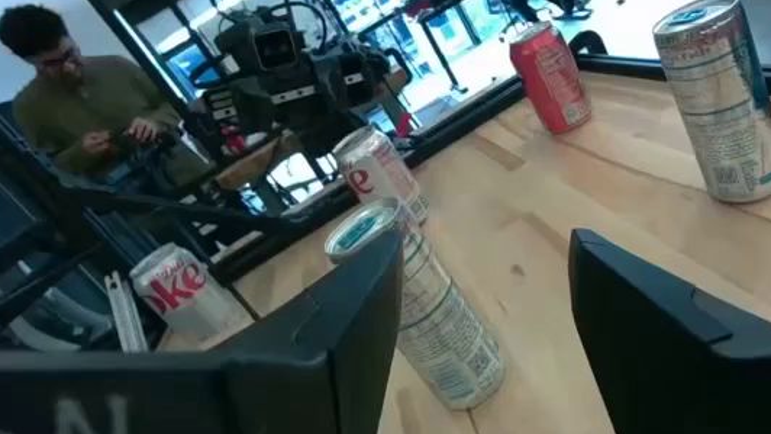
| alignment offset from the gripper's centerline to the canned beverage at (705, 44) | 5.5 inches right, then 1.2 inches up |
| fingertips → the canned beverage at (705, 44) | 9.5 inches |
